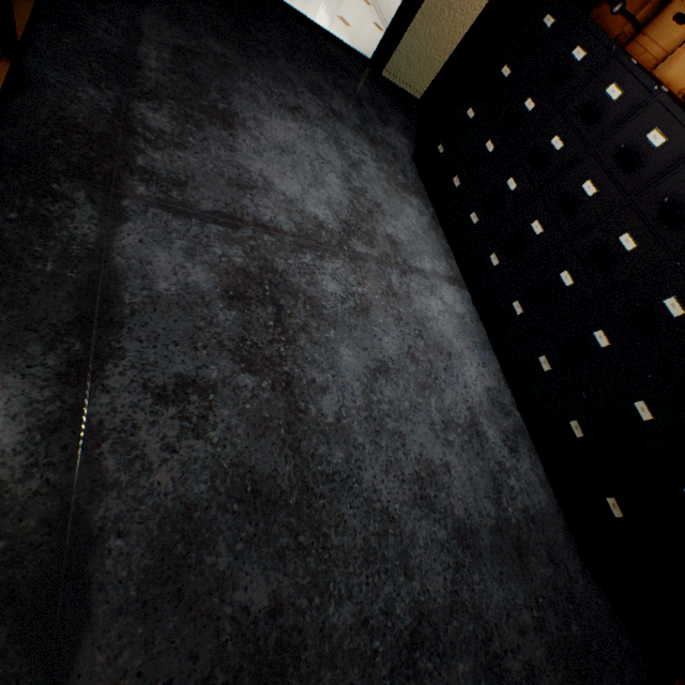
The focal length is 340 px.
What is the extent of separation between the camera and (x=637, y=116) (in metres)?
1.76

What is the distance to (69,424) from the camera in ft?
3.09

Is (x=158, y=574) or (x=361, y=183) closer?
(x=158, y=574)

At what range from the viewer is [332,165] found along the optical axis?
92.0 inches

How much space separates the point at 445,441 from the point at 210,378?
114 centimetres

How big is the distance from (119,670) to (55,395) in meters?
0.69

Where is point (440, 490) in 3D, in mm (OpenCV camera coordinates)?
(435, 658, 1521)

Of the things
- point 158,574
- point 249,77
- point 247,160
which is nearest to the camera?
point 158,574

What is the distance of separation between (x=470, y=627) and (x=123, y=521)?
128 cm

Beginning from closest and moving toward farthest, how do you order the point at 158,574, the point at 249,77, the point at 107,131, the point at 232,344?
the point at 158,574 → the point at 232,344 → the point at 107,131 → the point at 249,77

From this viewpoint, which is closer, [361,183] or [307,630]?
[307,630]

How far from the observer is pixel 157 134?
5.31ft

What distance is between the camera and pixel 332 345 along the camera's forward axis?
1.58 m

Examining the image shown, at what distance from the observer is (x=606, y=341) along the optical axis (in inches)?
70.6

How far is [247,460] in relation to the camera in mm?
1146

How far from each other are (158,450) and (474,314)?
2106 mm

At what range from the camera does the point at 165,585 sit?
2.93ft

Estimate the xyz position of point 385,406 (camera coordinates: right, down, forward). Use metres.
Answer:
(0.20, 0.29, 1.58)

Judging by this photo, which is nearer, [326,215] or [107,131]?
[107,131]

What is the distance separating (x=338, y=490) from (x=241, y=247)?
3.67 feet

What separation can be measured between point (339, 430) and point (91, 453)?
0.82 m

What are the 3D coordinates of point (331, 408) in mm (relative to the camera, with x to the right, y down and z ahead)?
(-47, 273, 1418)

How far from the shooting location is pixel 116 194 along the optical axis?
1.35 metres
